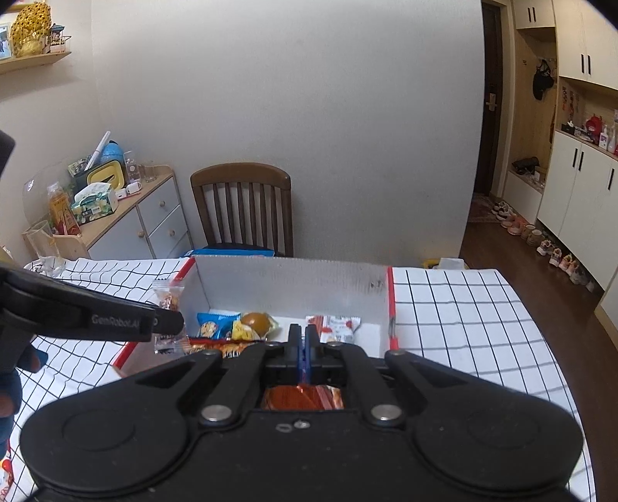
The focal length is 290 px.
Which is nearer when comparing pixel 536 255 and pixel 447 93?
pixel 447 93

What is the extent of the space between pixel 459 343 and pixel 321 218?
888mm

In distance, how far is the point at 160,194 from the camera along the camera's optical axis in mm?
992

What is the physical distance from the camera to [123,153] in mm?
964

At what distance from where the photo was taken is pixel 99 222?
730 millimetres

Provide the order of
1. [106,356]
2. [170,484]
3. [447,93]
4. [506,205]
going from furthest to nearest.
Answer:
1. [506,205]
2. [447,93]
3. [106,356]
4. [170,484]

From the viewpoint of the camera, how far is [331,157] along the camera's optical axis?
1.03 meters

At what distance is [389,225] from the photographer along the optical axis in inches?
46.22

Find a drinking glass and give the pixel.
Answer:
(44, 247)

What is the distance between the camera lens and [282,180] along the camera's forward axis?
0.96m

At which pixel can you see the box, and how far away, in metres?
(286, 278), 0.383 metres

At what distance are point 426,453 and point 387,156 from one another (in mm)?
1100

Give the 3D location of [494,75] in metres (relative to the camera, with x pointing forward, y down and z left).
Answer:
(1.813, -1.768, -1.793)

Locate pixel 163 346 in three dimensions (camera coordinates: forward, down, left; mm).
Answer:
(188, 61, 103)

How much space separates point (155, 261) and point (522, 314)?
0.72 m

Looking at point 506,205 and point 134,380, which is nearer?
point 134,380

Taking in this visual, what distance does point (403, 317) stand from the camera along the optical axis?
0.41 metres

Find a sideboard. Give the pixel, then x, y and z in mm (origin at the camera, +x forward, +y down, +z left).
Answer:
(128, 220), at (800, -139, 566)

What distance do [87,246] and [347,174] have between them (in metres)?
0.92

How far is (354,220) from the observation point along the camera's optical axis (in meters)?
1.18
